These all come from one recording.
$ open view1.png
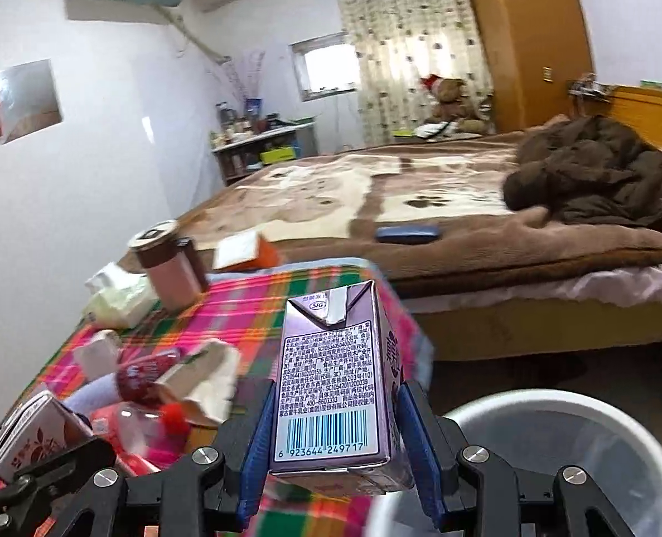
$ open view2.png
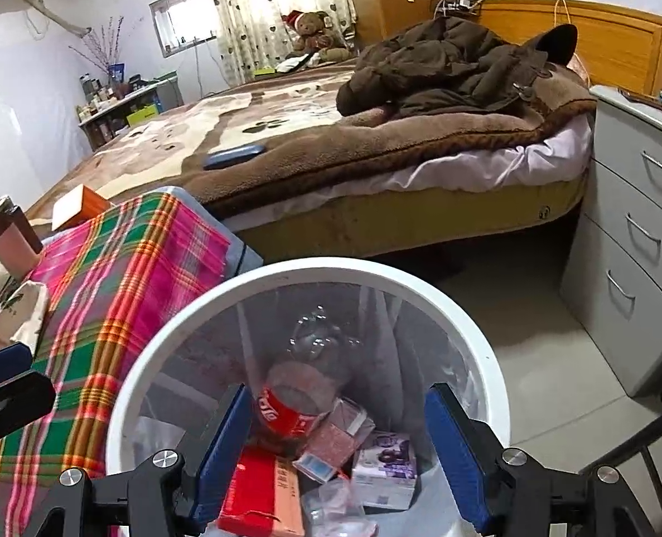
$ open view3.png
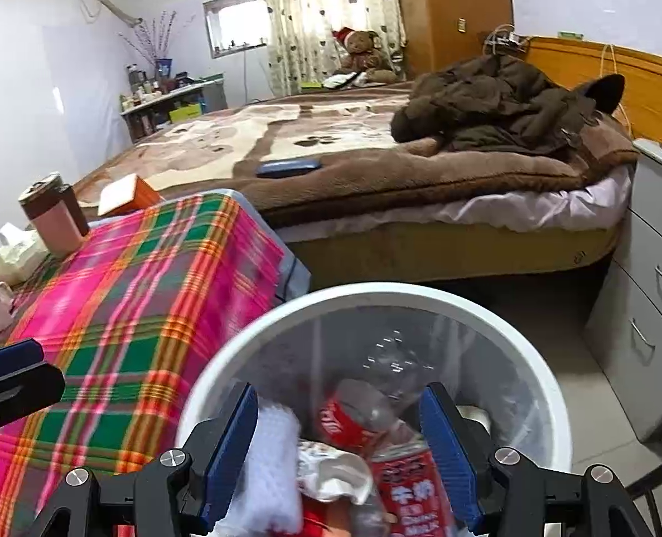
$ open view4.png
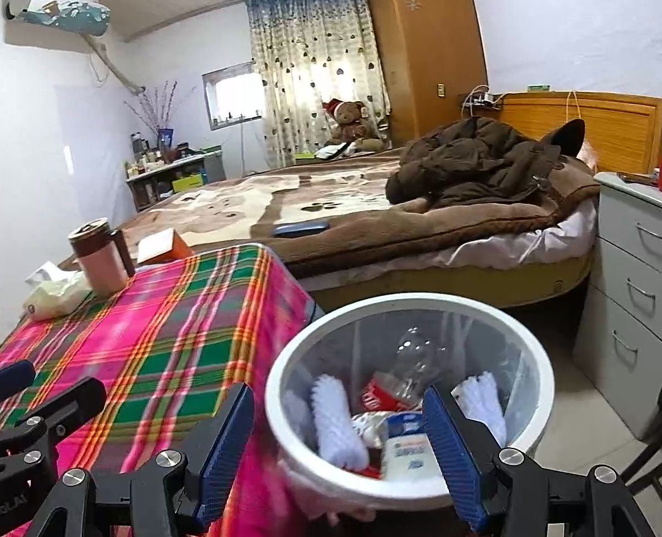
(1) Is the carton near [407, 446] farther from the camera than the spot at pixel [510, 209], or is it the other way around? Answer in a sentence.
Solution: The spot at pixel [510, 209] lies farther out.
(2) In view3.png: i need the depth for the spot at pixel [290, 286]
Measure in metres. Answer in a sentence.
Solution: Its depth is about 0.5 metres.
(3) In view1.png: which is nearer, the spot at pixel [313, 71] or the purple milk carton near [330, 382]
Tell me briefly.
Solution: Should be the purple milk carton near [330, 382].
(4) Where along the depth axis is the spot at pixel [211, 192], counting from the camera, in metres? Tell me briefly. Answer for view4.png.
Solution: Approximately 1.7 metres.
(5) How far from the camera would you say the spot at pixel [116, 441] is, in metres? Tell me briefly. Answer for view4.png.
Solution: 0.2 metres, roughly.
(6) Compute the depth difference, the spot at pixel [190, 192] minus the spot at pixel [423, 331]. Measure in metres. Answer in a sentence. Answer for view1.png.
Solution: The spot at pixel [190, 192] sits 1.6 metres further back.
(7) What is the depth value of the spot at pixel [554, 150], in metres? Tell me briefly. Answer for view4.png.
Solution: 0.8 metres from the camera.
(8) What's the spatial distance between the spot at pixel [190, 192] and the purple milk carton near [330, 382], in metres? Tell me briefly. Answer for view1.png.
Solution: Somewhere around 2.4 metres.
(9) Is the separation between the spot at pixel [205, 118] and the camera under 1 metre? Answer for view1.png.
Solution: No.
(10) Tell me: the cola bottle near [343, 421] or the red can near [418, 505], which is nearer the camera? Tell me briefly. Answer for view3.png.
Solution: The red can, I think.
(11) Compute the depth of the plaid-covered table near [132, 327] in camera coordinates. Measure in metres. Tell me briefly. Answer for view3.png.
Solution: Roughly 0.3 metres.
